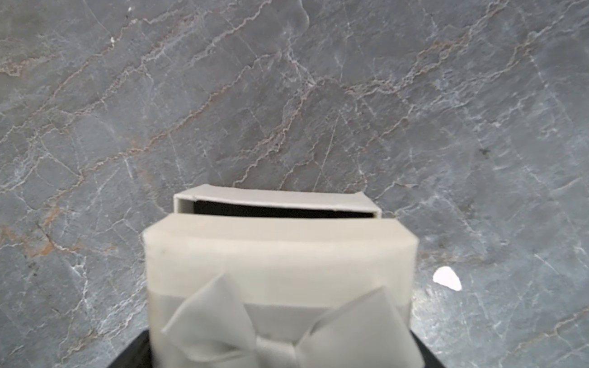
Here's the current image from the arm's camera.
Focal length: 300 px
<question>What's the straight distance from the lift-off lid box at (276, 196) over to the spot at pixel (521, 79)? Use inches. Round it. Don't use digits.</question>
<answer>Four inches</answer>
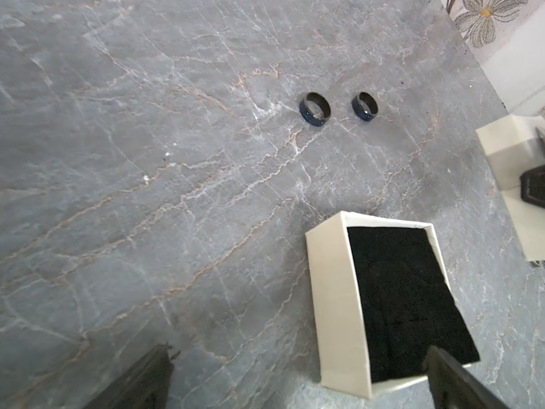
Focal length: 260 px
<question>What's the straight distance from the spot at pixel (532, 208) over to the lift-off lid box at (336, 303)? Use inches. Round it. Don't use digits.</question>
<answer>Four inches</answer>
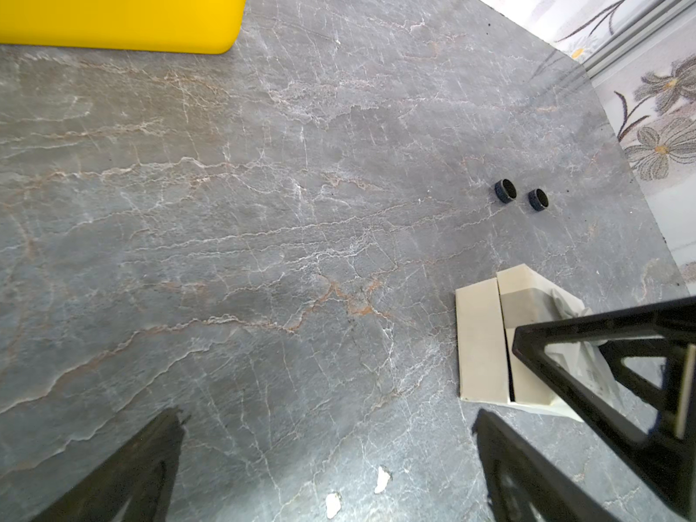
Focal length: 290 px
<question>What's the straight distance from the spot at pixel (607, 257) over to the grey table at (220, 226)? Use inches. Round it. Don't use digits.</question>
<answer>Eighteen inches</answer>
